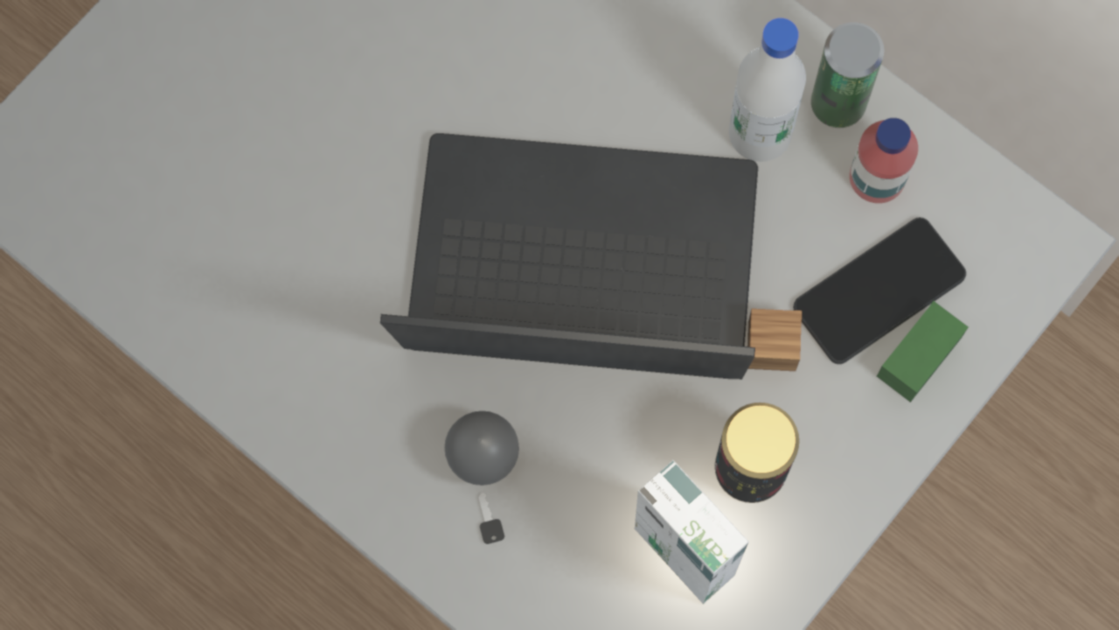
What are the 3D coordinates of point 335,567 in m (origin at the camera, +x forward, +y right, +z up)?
(2.629, -0.280, -0.315)

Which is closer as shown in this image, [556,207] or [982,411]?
[556,207]

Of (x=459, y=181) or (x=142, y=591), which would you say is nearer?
(x=459, y=181)

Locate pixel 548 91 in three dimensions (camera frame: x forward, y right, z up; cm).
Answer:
(200.2, -1.0, 21.3)

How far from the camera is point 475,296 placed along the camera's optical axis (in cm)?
193.6

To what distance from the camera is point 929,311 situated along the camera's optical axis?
1.896 meters

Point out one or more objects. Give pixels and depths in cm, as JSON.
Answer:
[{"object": "can", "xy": [846, 74], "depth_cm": 186.1}]

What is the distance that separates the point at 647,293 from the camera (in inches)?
76.13

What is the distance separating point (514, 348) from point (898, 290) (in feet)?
1.209

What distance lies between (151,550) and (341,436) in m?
0.810

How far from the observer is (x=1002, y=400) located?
2.672 metres

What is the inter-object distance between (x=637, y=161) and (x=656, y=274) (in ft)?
0.366

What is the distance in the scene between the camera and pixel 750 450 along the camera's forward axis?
178.0cm

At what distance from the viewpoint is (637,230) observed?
1.950 m

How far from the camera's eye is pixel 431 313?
1932mm

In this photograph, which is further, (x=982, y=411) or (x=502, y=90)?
(x=982, y=411)

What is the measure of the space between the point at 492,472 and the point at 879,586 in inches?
35.76

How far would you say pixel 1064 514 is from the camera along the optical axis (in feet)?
8.630
